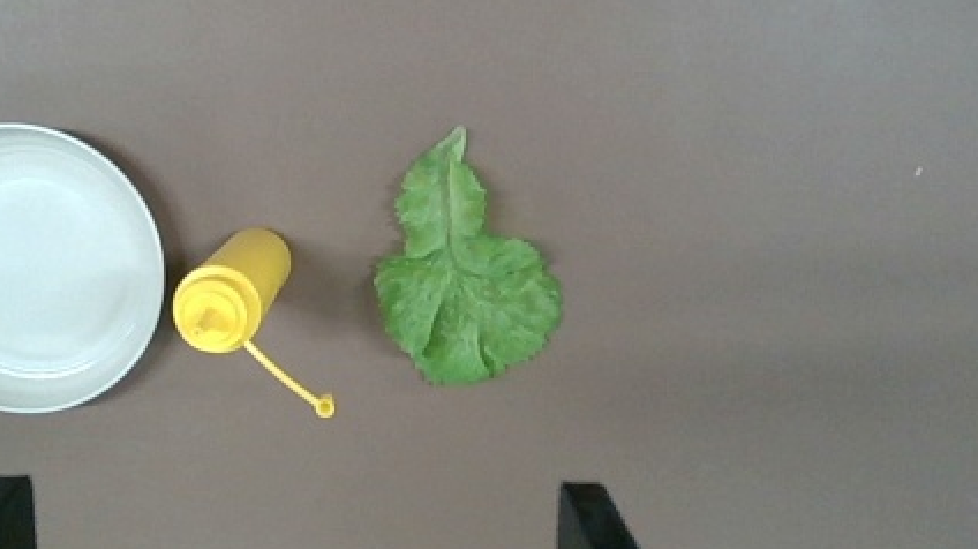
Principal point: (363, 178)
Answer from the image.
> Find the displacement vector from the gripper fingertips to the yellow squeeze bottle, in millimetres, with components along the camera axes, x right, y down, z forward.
(-62, 3, 296)
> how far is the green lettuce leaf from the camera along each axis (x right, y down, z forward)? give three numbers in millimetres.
(73, 81, 590)
